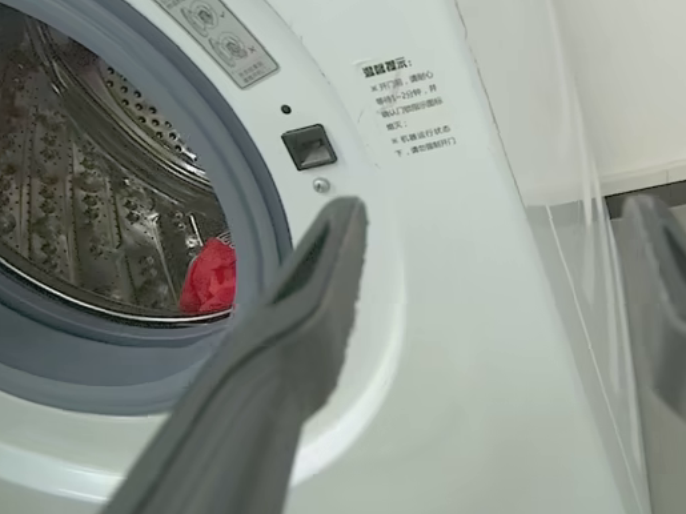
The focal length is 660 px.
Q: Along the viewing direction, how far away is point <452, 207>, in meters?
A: 0.313 meters, roughly.
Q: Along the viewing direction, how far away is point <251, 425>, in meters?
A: 0.078 meters, roughly.
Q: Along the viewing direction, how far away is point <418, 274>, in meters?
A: 0.345 meters, roughly.
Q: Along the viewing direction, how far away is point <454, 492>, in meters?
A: 0.457 meters, roughly.
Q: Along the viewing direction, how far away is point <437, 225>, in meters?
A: 0.323 meters, roughly.
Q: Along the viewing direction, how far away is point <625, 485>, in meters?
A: 0.457 meters, roughly.
